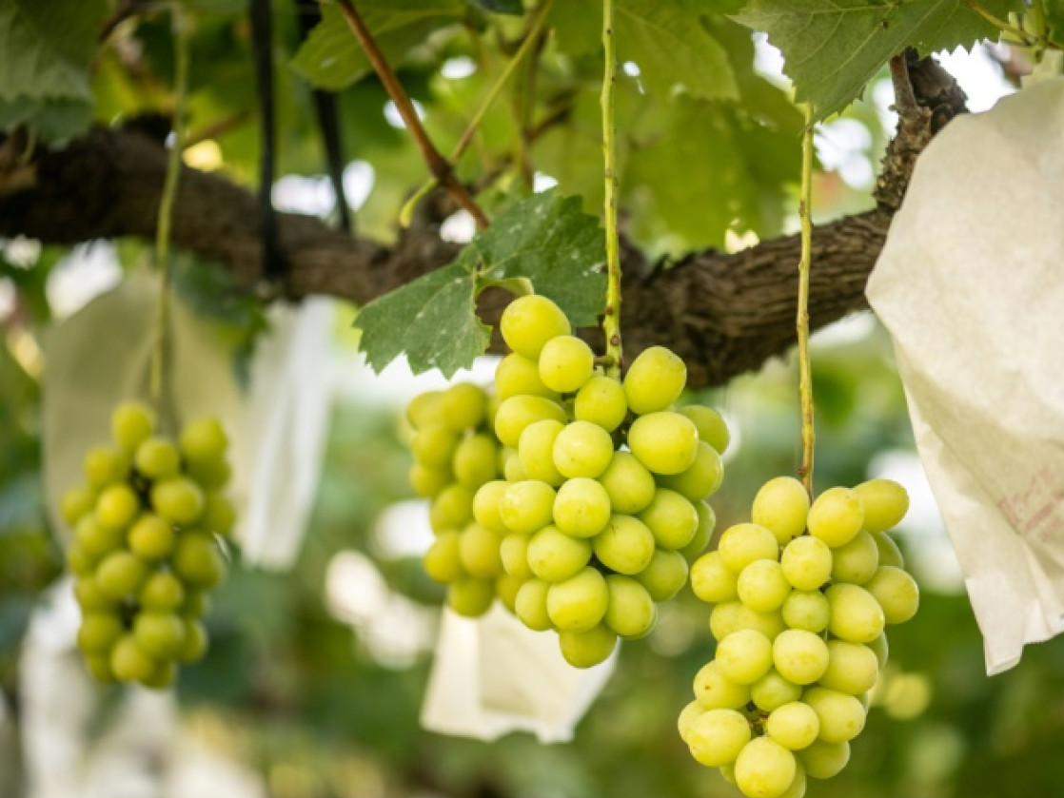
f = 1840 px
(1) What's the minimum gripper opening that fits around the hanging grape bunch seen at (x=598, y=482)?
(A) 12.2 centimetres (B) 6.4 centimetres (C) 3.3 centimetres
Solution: A
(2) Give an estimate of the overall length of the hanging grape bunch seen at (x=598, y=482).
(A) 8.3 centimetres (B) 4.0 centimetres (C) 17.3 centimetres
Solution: C
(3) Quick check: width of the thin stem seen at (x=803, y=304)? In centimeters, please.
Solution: 0.6 centimetres
